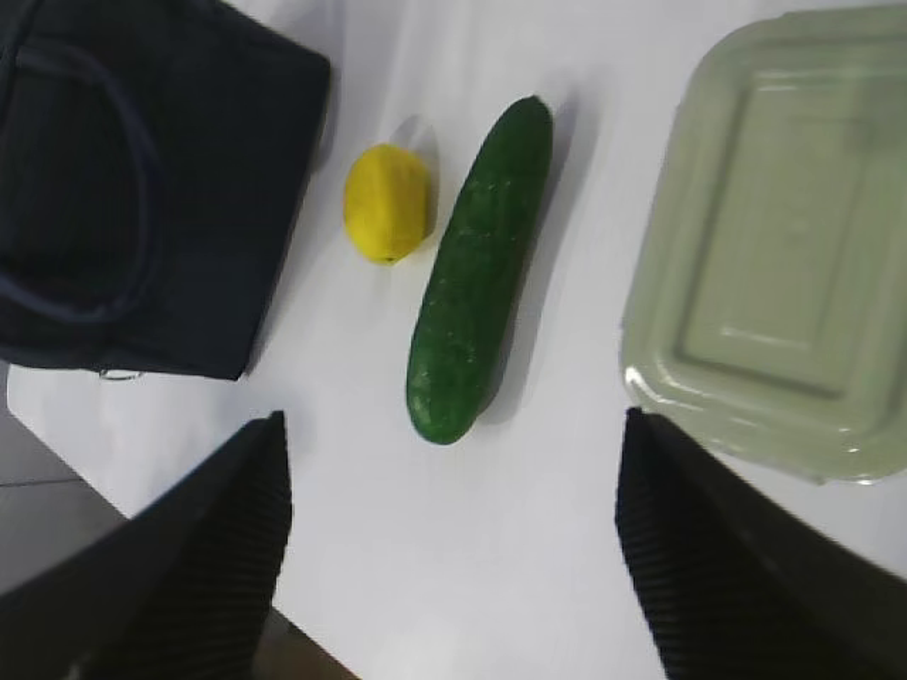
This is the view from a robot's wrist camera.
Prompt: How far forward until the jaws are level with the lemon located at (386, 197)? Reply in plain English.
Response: Moving straight along its axis, the tool tip reaches the level of the lemon located at (386, 197) after 273mm.

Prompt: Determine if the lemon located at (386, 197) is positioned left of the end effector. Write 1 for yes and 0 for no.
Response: 1

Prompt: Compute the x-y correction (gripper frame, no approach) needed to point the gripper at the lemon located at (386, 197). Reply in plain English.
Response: The alignment correction needed for the lemon located at (386, 197) in the gripper's own frame is 30mm left and 25mm down.

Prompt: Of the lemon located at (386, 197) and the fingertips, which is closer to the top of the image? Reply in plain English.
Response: The lemon located at (386, 197) is nearer the top of the image than the fingertips.

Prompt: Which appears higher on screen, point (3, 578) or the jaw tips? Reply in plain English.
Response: The jaw tips are higher in the image.

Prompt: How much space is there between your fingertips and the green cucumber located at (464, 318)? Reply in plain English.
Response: Measured from the fingertips, the green cucumber located at (464, 318) is 217mm away.

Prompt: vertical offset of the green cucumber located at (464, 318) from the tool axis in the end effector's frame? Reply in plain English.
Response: The gripper's vertical error to the green cucumber located at (464, 318), expressed in its own frame, is 67mm down.

